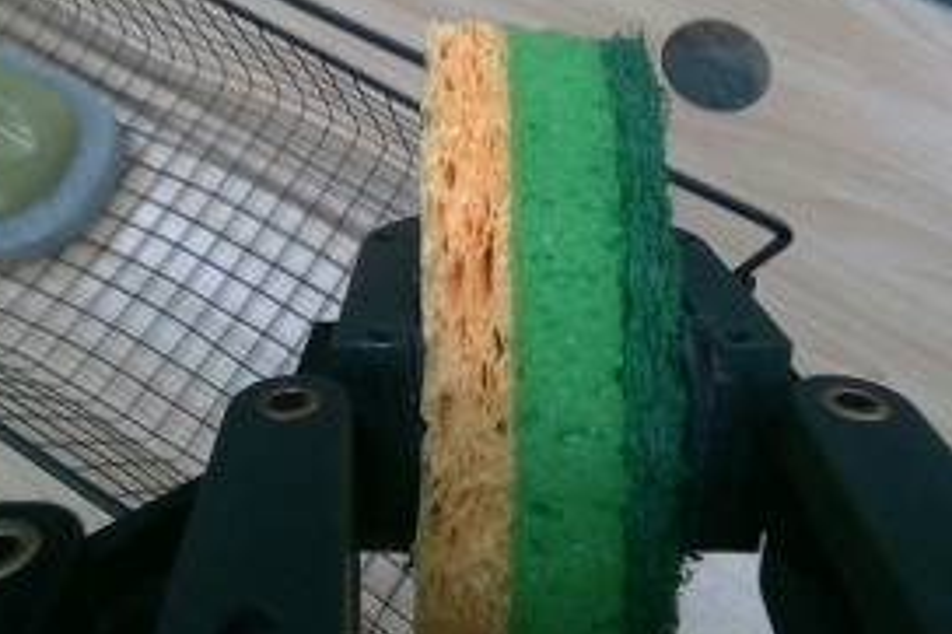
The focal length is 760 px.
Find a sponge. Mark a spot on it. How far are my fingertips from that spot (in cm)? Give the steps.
Where the fingertips would meet: pixel (523, 289), depth ≈ 11.2 cm
Sponge: pixel (554, 401), depth ≈ 7.5 cm
Ahead = object depth - fingertip depth = 7.5 - 11.2 = -3.7 cm
Right of the fingertips ≈ 0.0 cm
Down from the fingertips ≈ 0.8 cm
Total distance = sqrt(ahead^2 + right^2 + down^2) = sqrt((-3.7)^2 + 0.0^2 + 0.8^2) = 3.8 cm
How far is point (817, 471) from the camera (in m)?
0.07
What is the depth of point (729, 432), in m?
0.08
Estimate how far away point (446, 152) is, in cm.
8.3
